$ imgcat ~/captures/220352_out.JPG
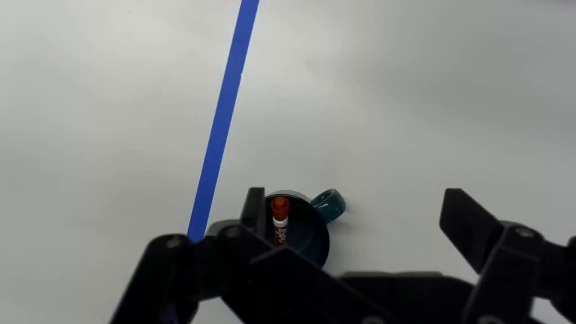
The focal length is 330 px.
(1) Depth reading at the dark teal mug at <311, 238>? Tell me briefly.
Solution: Somewhere near 15.9 inches.
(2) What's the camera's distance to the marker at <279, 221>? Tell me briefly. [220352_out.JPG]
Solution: Maybe 14.1 inches.
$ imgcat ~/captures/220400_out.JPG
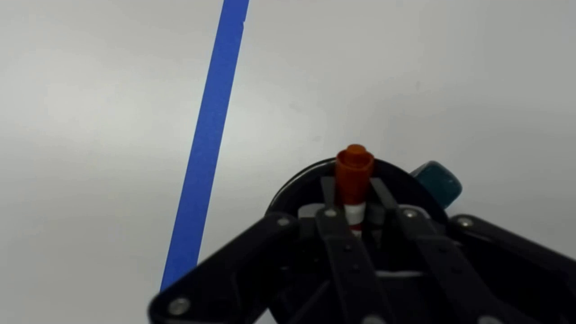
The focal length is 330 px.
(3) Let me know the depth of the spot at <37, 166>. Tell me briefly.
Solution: 10.9 inches, roughly.
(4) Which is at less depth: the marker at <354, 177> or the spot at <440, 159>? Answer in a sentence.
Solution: That would be the marker at <354, 177>.
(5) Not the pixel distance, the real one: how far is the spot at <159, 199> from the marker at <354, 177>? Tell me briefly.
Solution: Around 7.1 inches.
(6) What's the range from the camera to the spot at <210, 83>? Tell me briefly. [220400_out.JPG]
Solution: 11.4 inches.
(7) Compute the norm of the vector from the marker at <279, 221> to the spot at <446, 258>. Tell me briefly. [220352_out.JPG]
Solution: Just about 9.8 inches.
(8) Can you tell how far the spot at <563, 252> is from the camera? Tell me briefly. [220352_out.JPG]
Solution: Approximately 4.4 inches.
